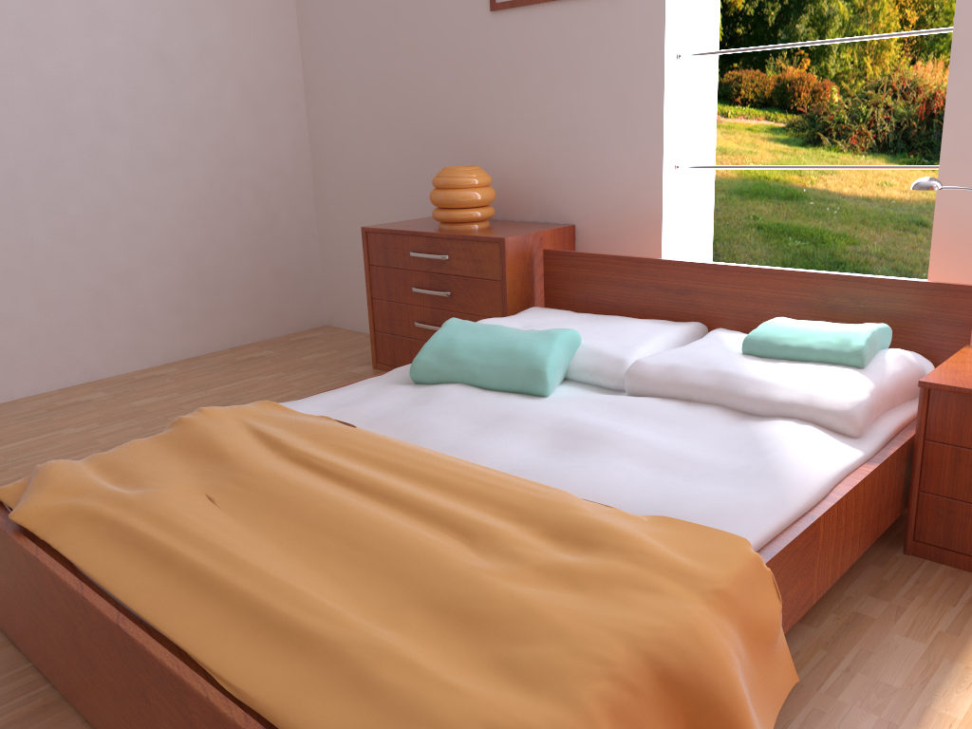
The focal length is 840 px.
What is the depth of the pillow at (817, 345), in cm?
222.6
